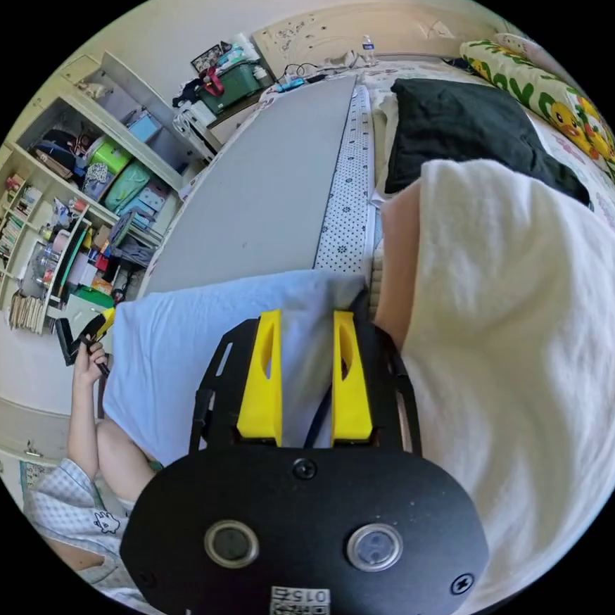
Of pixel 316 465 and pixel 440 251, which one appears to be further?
pixel 440 251

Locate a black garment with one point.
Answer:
(463, 128)

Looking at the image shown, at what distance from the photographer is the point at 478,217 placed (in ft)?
0.231

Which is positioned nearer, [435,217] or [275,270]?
[435,217]

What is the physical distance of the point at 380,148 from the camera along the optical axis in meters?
0.313

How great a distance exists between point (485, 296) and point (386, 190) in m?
0.247

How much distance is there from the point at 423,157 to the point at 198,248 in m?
0.433

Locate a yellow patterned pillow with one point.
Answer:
(554,94)

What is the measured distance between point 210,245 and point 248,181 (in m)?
0.187

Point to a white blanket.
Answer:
[533,326]

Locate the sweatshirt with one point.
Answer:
(181,339)

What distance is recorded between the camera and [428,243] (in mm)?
92

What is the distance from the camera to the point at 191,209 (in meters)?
0.499

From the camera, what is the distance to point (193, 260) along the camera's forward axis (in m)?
0.367

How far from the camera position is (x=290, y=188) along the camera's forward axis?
0.328m

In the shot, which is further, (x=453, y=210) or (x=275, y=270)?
(x=275, y=270)

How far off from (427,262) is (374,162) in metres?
0.324

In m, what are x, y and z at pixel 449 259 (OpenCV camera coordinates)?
(0.071, -0.025, 0.085)

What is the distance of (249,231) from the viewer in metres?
0.323

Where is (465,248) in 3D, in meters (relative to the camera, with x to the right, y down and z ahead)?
(0.078, -0.030, 0.079)

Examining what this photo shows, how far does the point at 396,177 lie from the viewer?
234 mm
